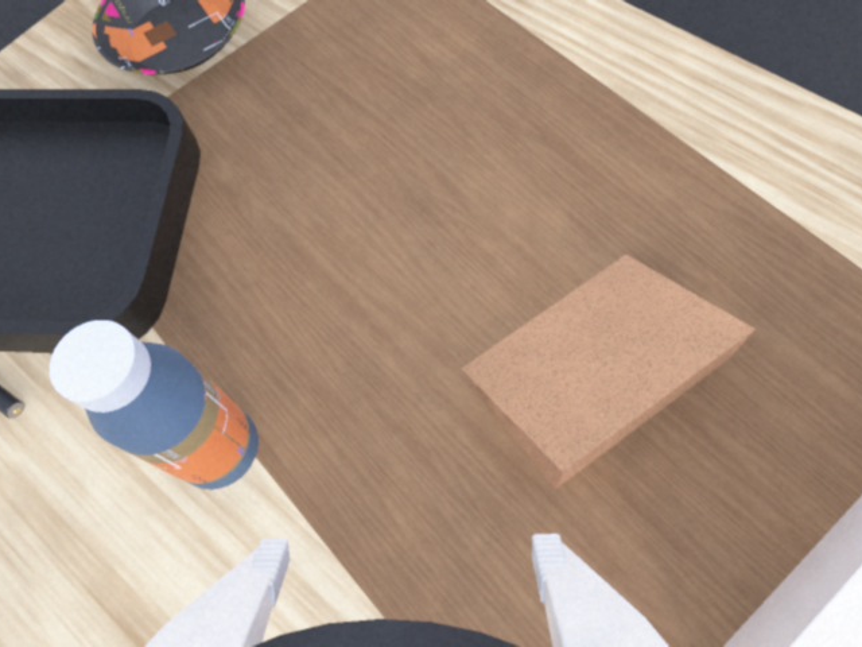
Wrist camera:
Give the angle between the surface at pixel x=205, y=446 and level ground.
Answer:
90 degrees
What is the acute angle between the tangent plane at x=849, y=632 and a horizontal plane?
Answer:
0 degrees
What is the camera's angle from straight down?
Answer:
24 degrees
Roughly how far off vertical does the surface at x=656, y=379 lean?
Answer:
63 degrees
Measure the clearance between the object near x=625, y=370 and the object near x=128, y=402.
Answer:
10.9 cm
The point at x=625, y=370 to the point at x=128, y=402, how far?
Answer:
21.3 cm
